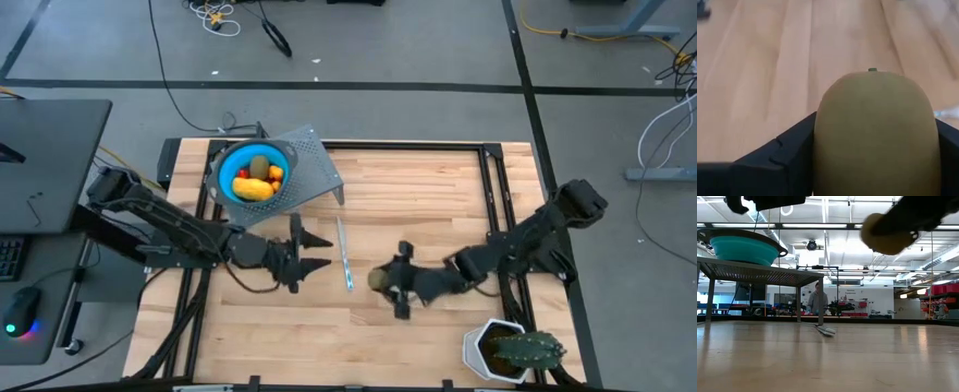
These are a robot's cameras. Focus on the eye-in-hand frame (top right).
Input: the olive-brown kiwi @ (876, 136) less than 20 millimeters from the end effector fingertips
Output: No.
